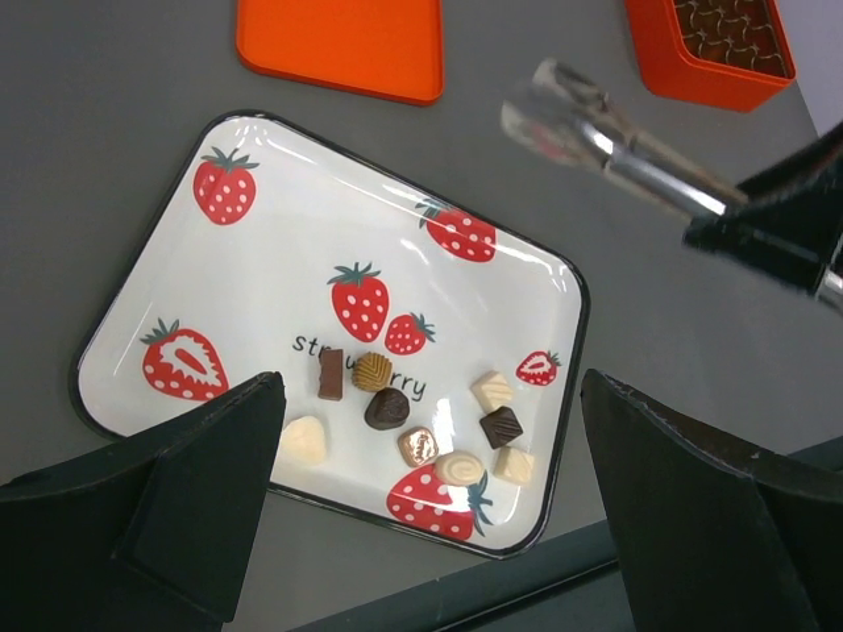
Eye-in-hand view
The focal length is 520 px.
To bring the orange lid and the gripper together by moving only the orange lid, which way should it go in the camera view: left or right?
Right
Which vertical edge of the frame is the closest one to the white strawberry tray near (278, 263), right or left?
Left
